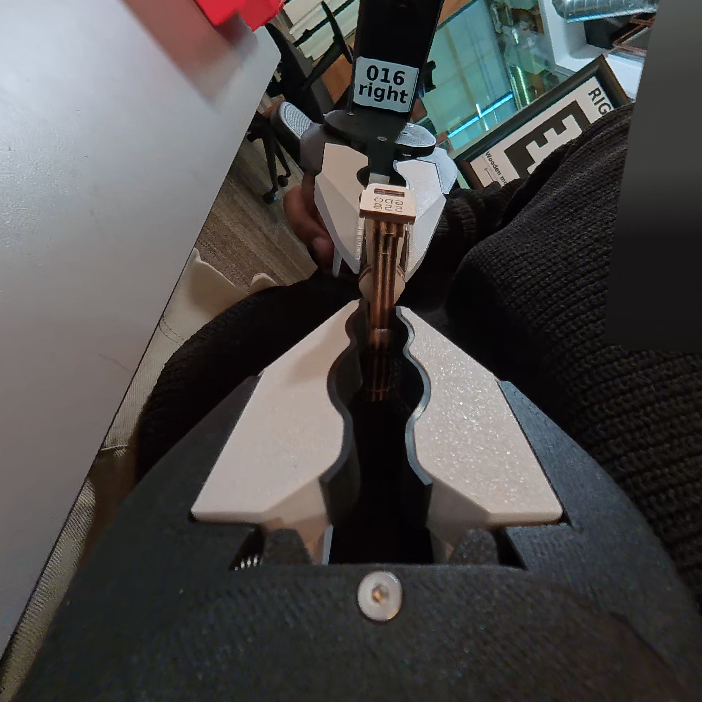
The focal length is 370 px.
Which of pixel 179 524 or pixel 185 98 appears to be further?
pixel 185 98

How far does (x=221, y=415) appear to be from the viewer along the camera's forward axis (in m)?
0.087

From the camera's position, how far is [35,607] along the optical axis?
0.086m

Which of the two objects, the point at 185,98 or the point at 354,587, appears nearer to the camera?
the point at 354,587

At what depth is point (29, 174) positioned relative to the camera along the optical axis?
121 millimetres

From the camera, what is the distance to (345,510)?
0.076 meters

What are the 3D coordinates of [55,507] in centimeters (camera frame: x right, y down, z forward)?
(-6.4, 3.4, 9.0)

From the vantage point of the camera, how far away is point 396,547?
0.155 metres

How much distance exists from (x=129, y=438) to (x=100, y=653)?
6.18 inches

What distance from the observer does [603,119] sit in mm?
244

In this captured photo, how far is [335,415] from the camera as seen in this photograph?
0.277 ft

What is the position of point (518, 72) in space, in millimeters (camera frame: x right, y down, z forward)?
(2185, -3585, 4504)

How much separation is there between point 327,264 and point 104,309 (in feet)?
0.426

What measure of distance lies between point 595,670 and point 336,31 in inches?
83.36

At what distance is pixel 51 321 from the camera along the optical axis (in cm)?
10.7

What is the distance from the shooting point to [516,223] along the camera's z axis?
0.755 ft

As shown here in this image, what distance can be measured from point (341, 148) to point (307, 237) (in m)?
0.055

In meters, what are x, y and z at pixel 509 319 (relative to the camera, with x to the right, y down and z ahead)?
(0.084, -0.016, 0.186)

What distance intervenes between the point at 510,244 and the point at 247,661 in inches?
8.73

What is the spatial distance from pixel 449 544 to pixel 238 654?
0.043m
